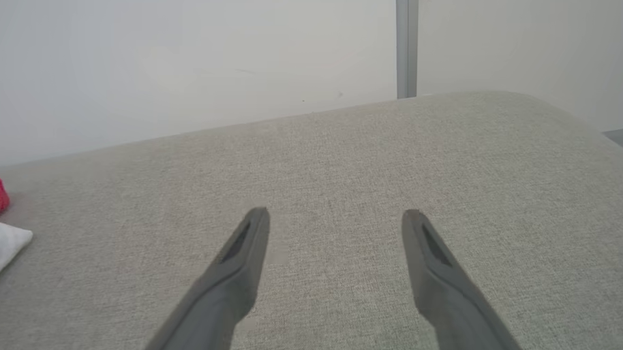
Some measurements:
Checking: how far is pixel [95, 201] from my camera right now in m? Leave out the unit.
0.301

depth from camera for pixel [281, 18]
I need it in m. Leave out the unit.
0.503

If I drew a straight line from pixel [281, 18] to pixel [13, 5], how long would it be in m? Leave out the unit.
0.361

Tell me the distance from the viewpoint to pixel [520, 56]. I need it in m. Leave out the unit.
0.644

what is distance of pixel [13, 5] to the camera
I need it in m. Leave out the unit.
0.453

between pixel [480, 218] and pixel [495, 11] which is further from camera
pixel [495, 11]

